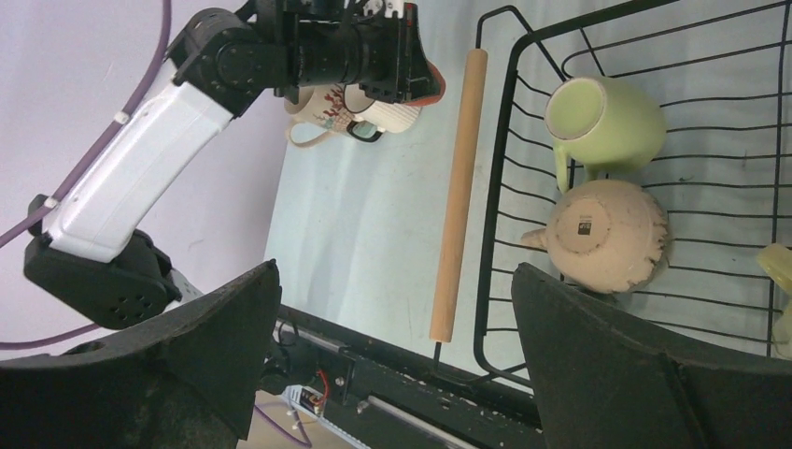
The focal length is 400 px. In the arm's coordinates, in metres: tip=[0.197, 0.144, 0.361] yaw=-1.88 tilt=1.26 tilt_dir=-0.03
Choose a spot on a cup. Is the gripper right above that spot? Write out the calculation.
Cup: pixel (603, 117)
Going straight down, the gripper lands at: (623, 308)
Error right in the picture ≈ 0.033 m, after correcting for the viewing angle (in raw pixels, the point is left of the landing spot)
Error up in the picture ≈ 0.147 m
Picture right, in the arm's axes = (cos(yaw), sin(yaw)) = (cos(-1.88), sin(-1.88)) = (-0.304, -0.953)
Picture up, in the arm's axes = (-sin(yaw), cos(yaw)) = (0.953, -0.304)
Move = error right × picture right + error up × picture up = 0.033 × (-0.304, -0.953) + 0.147 × (0.953, -0.304) = (0.130, -0.076) m
New position = tip + move = (0.197, 0.144) + (0.130, -0.076) = (0.327, 0.068) m
Distance to move = √(0.130² + (-0.076)²) = 0.151 m
Lined up (within 0.02 m)? 0.151 ≥ 0.02, so no
